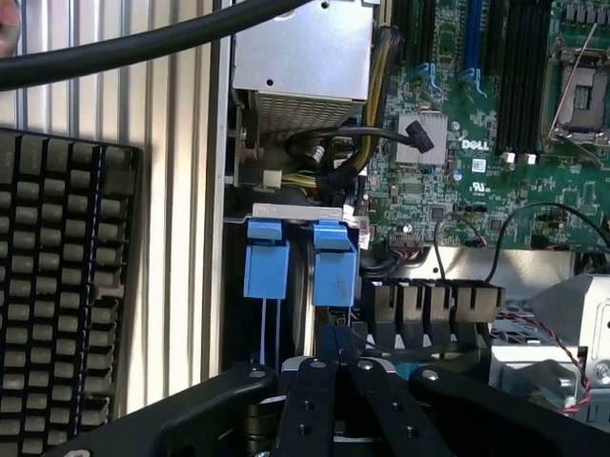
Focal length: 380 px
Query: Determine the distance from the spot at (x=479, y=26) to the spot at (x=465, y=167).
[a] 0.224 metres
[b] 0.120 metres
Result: b
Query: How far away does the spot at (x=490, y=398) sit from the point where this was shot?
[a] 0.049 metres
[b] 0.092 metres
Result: b
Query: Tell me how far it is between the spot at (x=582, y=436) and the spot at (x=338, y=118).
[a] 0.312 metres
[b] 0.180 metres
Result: b
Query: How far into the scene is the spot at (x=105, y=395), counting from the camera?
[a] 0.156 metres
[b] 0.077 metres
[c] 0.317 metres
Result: c
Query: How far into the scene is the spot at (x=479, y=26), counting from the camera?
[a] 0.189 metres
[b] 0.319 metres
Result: b
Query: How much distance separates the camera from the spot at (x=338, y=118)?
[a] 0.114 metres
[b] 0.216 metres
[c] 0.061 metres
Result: b
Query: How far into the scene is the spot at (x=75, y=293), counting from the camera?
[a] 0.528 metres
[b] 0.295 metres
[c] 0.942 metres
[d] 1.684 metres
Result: b
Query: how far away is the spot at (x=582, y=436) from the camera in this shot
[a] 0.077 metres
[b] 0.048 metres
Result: a
